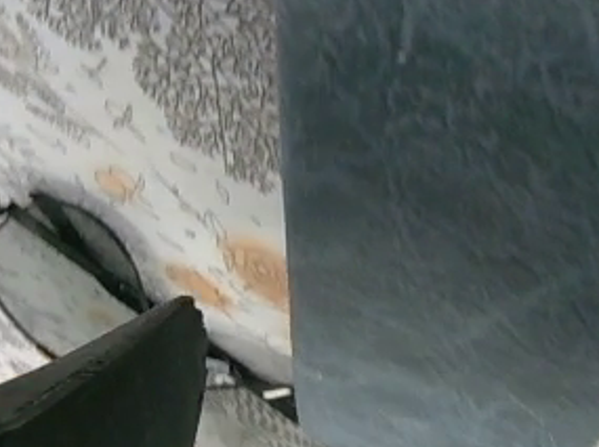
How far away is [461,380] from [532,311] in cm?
3.3

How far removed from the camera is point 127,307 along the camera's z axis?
0.957ft

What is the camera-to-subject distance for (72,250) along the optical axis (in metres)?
0.283

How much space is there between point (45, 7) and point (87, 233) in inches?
3.72

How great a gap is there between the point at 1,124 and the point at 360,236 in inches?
6.02

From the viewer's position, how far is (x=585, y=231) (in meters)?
0.103

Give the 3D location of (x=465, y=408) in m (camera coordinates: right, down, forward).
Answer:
(0.032, 0.036, 0.159)

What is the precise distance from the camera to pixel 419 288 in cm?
13.4

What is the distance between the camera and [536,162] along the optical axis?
0.098m

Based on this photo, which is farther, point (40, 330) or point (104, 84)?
point (40, 330)

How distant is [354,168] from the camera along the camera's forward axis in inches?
4.64

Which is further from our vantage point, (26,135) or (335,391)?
(26,135)

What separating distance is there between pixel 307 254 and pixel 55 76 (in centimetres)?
10.1

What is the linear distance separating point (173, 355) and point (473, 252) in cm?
5.1

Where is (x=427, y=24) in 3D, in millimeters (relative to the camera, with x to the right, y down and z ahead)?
(14, -22, 90)

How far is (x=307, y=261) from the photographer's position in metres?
0.145

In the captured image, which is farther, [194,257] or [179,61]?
[194,257]

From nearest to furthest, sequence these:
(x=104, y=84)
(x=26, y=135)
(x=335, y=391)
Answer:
(x=335, y=391) < (x=104, y=84) < (x=26, y=135)

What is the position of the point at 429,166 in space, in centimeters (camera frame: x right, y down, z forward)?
(1.7, -0.8, 10.9)

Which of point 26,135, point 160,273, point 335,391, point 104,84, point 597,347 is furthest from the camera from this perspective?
point 160,273

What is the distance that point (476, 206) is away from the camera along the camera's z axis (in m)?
0.110

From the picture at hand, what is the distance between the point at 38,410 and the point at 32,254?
0.623ft

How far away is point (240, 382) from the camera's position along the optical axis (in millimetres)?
310
